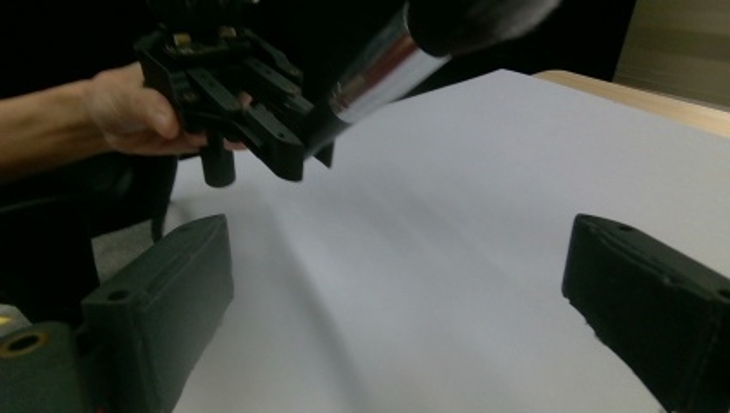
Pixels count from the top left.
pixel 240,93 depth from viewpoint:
0.239 metres
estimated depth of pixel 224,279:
0.087 metres
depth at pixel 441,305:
0.234 metres
